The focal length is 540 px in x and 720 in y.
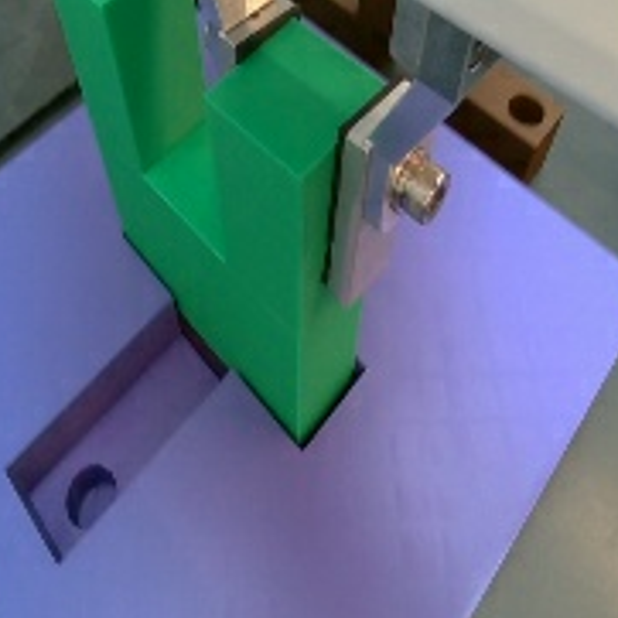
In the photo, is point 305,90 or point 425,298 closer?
point 305,90

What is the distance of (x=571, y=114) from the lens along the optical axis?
1.102ft

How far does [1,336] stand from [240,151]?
0.129 meters

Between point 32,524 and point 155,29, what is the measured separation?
0.402ft

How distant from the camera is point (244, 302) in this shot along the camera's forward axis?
16.1cm

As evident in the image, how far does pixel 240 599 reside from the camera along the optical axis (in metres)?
0.158

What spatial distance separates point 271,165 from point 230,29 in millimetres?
32

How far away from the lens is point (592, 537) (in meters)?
0.226

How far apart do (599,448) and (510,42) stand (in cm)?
21.4

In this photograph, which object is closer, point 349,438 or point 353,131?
point 353,131

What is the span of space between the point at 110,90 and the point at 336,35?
21.3cm

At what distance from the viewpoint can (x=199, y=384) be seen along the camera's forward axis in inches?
8.33

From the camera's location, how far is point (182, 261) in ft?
0.602

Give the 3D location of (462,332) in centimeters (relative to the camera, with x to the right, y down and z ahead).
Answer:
(5.6, 0.7, 20.2)

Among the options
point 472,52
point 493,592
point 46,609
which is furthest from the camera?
point 493,592

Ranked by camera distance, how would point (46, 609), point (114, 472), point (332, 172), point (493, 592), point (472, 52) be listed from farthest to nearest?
point (493, 592) > point (114, 472) > point (46, 609) > point (332, 172) > point (472, 52)

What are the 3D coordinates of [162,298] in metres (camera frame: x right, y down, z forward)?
(-0.057, -0.003, 0.203)

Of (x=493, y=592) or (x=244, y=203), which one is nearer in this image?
(x=244, y=203)

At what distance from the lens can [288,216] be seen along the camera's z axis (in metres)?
0.121

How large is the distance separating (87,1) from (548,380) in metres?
0.174

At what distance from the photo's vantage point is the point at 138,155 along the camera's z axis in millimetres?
171

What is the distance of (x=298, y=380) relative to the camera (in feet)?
0.531

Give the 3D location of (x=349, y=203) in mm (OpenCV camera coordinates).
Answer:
(9, -18, 121)
